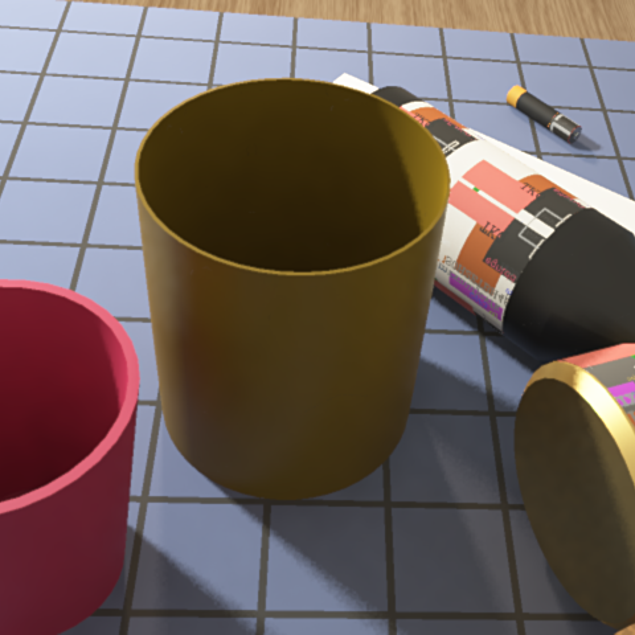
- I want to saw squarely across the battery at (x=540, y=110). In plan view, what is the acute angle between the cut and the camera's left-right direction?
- around 42 degrees
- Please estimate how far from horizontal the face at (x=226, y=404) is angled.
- around 90 degrees
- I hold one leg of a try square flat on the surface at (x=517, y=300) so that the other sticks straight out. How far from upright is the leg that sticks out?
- around 75 degrees
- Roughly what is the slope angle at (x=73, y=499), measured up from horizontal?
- around 82 degrees
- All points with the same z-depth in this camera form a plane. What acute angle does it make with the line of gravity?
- around 47 degrees
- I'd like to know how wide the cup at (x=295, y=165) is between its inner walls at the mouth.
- around 9.2 centimeters
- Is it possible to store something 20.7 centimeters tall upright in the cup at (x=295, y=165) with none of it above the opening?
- no
